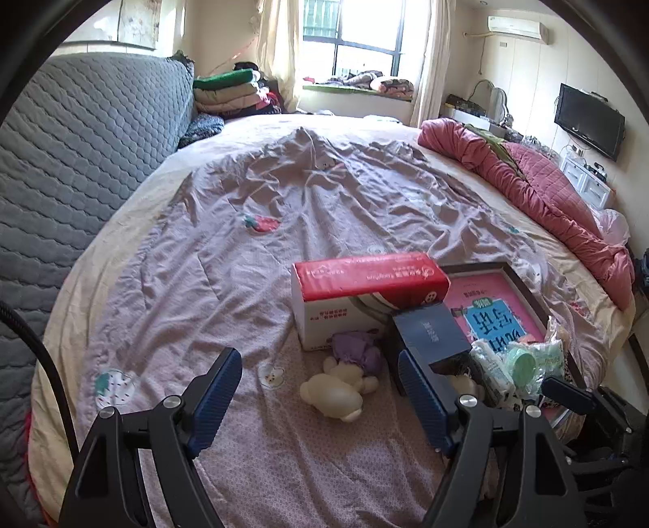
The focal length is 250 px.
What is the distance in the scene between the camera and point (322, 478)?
17.8cm

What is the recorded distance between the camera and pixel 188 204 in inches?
18.06

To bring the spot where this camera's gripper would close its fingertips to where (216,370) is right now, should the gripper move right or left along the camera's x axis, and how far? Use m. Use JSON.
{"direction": "left", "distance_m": 0.043}

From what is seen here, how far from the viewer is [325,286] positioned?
0.819 ft

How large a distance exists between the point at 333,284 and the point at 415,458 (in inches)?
7.91

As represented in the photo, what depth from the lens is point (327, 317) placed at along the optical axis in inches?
9.80

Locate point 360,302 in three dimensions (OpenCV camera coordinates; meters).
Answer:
(0.039, 0.019, 0.248)

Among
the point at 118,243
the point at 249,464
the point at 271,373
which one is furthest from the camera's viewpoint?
the point at 118,243

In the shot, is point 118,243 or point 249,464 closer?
point 249,464

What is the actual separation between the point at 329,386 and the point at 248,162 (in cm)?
57.9

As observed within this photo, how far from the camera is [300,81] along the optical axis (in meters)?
1.88

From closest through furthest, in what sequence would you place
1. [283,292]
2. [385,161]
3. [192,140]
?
1. [283,292]
2. [385,161]
3. [192,140]

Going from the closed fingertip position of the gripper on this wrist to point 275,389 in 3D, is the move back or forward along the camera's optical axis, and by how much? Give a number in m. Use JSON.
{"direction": "forward", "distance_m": 0.108}

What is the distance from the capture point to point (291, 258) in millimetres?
397

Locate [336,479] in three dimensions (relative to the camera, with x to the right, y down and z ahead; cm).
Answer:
(1.3, 18.1, 17.8)

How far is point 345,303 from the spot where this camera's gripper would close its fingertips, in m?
0.12

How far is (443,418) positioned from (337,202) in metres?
0.49

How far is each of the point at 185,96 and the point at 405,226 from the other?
1.40 metres

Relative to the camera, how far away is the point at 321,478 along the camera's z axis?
0.583 feet

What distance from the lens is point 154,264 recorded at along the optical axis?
0.34m

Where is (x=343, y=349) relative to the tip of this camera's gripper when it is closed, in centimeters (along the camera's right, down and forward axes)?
(2.2, 3.3, 12.1)

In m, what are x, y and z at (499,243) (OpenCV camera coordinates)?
(0.433, -0.097, 0.490)

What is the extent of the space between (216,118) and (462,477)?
1.70 m

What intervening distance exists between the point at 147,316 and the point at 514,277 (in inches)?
24.08

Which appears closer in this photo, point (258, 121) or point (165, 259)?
point (165, 259)

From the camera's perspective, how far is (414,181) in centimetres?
66.8

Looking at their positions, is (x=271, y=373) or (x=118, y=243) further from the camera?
(x=118, y=243)
